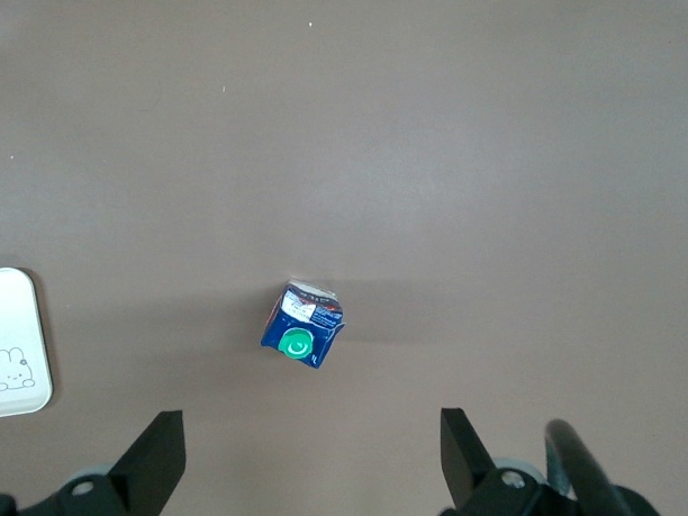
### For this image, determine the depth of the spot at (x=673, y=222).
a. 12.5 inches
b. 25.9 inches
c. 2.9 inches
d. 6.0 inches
b

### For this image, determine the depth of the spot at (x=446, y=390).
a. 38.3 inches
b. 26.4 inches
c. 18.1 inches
b

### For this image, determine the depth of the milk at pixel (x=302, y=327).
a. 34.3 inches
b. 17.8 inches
b

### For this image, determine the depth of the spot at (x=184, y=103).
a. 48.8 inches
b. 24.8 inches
b

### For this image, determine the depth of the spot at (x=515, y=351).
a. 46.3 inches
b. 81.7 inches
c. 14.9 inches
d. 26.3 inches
d

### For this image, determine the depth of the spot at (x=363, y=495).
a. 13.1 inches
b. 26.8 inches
b

